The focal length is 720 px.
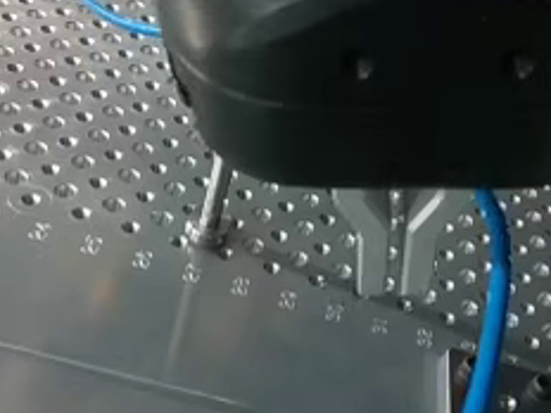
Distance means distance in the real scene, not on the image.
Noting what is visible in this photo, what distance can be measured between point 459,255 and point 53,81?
0.213 meters

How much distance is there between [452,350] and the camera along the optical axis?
0.286 m

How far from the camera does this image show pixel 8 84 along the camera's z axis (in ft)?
1.148

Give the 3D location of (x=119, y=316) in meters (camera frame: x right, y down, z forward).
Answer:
(-0.057, 0.041, 0.269)

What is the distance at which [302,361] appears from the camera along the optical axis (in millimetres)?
273

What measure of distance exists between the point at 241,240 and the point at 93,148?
0.080 metres

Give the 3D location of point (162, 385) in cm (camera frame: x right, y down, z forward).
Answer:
(-3.9, 6.2, 25.2)

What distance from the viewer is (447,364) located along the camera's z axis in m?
0.282

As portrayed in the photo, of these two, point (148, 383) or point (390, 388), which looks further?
point (390, 388)

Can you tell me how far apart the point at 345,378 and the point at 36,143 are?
0.552 ft

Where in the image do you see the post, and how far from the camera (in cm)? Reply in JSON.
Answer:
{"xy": [214, 202], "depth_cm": 29.6}

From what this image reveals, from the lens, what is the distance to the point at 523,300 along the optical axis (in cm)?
32.6

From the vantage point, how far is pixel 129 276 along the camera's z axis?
0.931ft

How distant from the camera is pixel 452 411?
267mm

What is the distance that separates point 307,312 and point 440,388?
6.1 centimetres

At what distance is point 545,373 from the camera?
11.66 inches

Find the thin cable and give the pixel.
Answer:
[492,326]

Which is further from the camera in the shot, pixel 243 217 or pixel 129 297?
pixel 243 217
